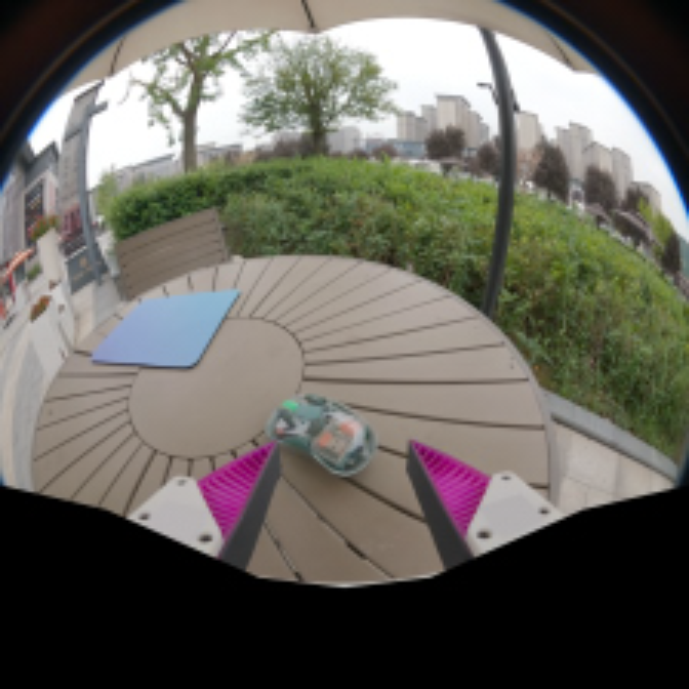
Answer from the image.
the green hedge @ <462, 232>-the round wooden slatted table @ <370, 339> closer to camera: The round wooden slatted table.
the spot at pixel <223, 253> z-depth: 1007 millimetres.
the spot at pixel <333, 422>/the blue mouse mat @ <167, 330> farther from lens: The blue mouse mat @ <167, 330>.
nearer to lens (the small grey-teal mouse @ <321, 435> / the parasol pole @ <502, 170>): The small grey-teal mouse.
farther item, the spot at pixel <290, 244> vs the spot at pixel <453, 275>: The spot at pixel <290, 244>.
